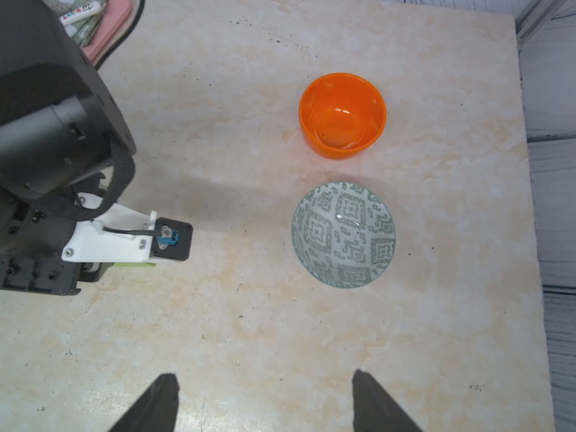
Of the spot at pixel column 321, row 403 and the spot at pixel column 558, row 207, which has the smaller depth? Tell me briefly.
Looks like the spot at pixel column 321, row 403.
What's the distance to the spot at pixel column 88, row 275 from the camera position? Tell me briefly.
Around 7.8 inches.
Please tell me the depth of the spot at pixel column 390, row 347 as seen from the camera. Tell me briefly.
Estimated at 12.1 inches.
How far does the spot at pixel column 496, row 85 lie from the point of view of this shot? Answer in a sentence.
The spot at pixel column 496, row 85 sits about 16.7 inches away.
